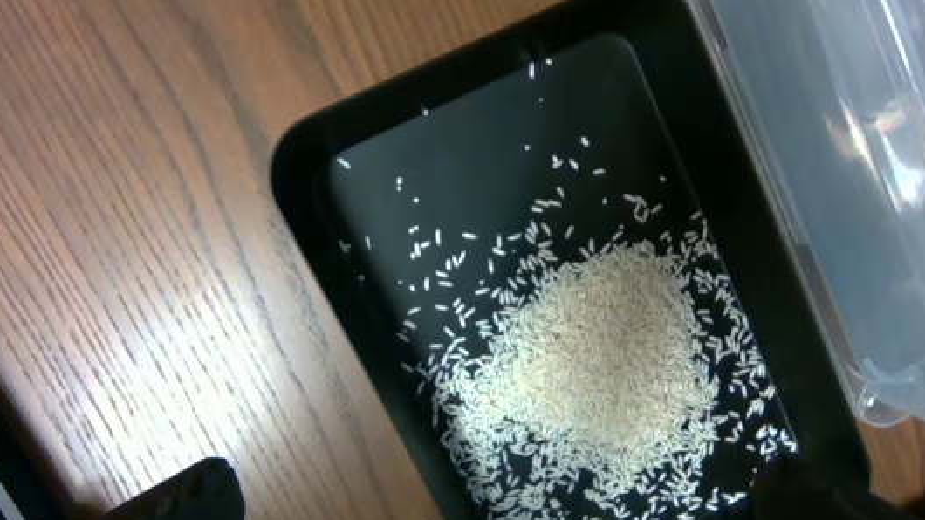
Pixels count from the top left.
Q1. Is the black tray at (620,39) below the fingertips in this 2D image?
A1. No.

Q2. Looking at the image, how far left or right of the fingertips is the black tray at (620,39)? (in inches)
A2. 2.3 inches to the right.

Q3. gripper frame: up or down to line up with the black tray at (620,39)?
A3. It's up in the gripper's frame.

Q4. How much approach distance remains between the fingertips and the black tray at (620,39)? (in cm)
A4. Looks like 21.7 centimeters.

